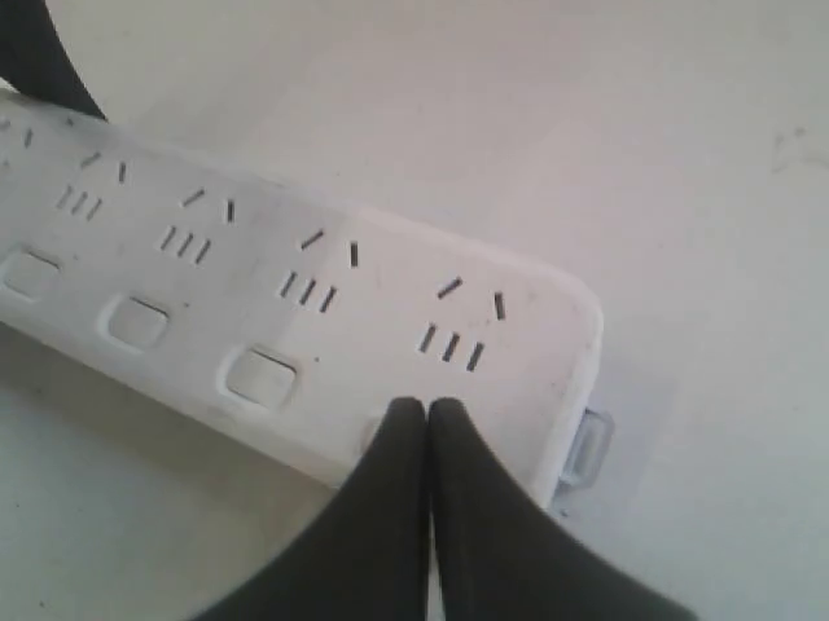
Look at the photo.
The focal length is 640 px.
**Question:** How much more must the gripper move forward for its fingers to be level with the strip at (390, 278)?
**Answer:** 4.0 cm.

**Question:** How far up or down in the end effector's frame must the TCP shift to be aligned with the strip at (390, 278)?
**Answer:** Up 2.1 cm.

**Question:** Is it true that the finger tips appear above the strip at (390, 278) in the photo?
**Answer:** No.

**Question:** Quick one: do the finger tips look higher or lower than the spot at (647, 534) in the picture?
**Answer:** Higher.

